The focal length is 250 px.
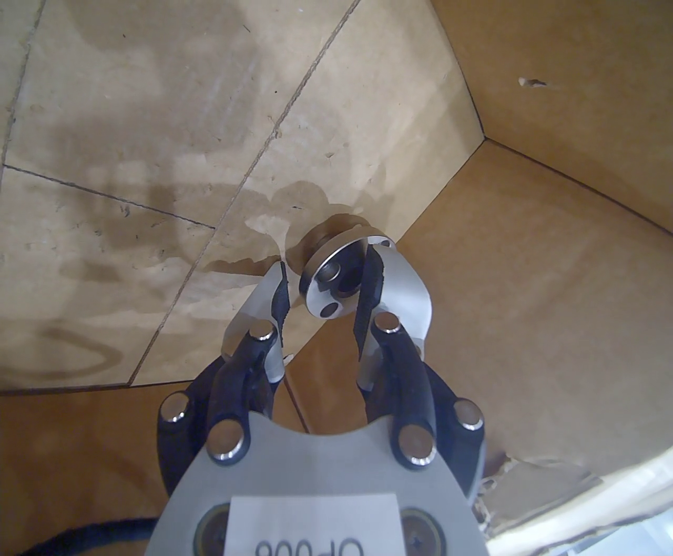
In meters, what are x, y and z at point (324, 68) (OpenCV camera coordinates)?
(-0.001, -0.066, 0.080)

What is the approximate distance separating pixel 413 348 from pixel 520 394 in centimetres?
7.7

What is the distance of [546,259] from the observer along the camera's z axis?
0.374ft

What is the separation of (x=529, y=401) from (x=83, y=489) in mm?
203

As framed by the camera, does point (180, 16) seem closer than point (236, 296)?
Yes

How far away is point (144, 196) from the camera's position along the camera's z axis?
0.266 ft

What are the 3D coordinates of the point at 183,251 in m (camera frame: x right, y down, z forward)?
(-0.058, -0.008, 0.101)

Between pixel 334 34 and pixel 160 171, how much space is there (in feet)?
0.228

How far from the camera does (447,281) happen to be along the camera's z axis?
14.4cm

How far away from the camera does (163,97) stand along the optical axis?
0.218 ft

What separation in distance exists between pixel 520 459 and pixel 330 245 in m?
0.132

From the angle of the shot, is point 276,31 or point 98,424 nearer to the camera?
point 276,31

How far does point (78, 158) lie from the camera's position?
6.6 cm

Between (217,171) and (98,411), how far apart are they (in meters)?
0.136

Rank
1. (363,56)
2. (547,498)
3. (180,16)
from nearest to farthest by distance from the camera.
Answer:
(180,16), (363,56), (547,498)

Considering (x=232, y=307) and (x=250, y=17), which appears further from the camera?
(x=232, y=307)

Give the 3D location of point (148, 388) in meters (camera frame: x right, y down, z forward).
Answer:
(-0.104, 0.069, 0.144)

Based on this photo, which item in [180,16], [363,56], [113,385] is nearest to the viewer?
[180,16]

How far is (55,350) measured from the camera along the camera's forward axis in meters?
0.101

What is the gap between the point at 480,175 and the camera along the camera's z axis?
0.141 meters

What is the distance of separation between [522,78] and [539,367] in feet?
0.389

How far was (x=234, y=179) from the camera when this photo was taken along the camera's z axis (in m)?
0.092

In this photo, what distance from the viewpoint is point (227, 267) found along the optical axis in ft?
0.386
